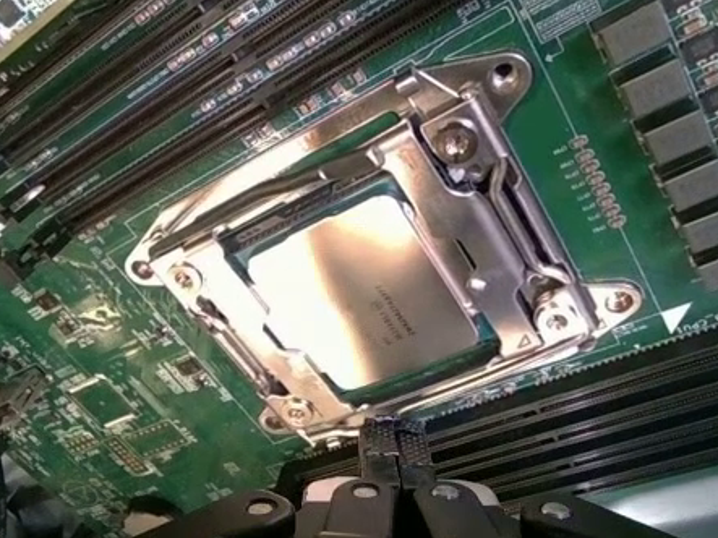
From the viewpoint of this photo, the surface at (594, 247) is 13.3 centimeters away.
Between the surface at (269, 461) and the surface at (2, 277), the nearer to the camera turns out to be the surface at (2, 277).
The photo places the surface at (629, 277) at a depth of 13.6 centimeters.
